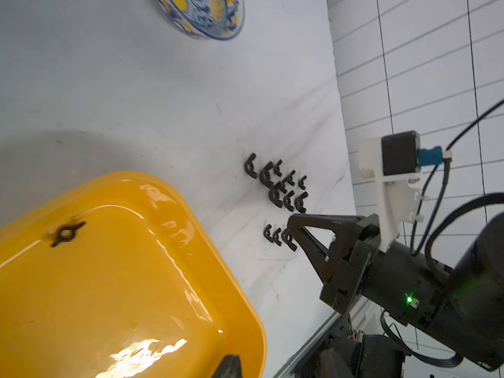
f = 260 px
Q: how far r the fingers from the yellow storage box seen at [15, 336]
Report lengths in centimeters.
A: 21.2 centimeters
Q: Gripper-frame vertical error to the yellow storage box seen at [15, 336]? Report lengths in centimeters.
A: down 7.1 centimeters
